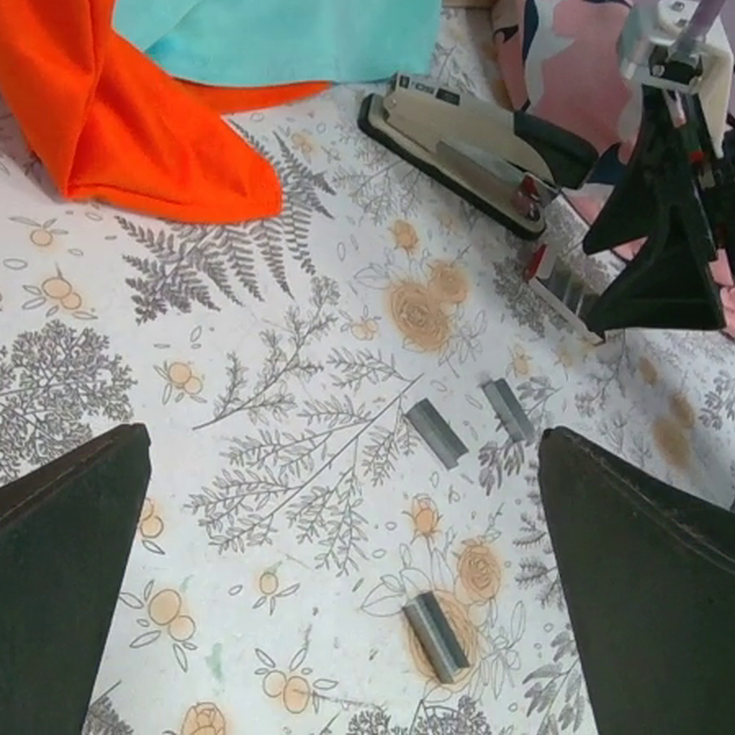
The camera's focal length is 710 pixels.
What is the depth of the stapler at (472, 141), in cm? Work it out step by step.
True span ≈ 5.8 cm
Edge pixels: (444, 184), (496, 107)
Span in the image = √((496 − 444)² + (184 − 107)²) = 93 px
Depth = focal length × true span ÷ span in the image = 710 × 5.8 ÷ 93 = 44.3 cm
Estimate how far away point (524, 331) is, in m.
0.451
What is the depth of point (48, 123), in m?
0.278
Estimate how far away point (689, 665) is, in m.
0.083
